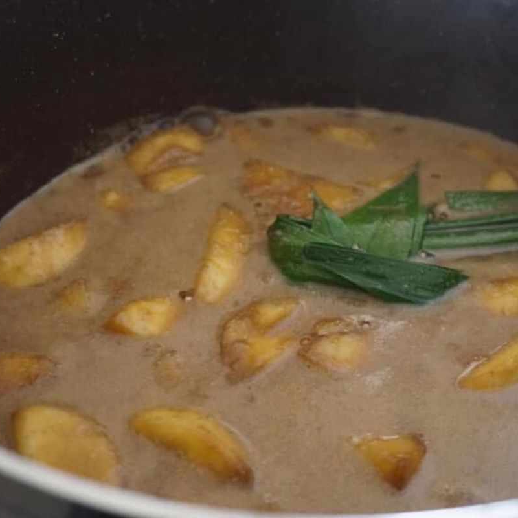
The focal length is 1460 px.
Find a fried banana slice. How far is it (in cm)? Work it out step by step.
Position in the image: (197, 441)
Endpoints: (139, 412), (252, 472)
Span in pixels = √((252 - 139)² + (472 - 412)²) = 128 px
Real span ≈ 4.0 cm
Depth = focal length × real span / span in pixels = 1460 × 4.0 / 128 = 45.6 cm
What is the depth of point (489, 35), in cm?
58.3
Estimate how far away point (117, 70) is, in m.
0.57
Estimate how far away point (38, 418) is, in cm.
45.8
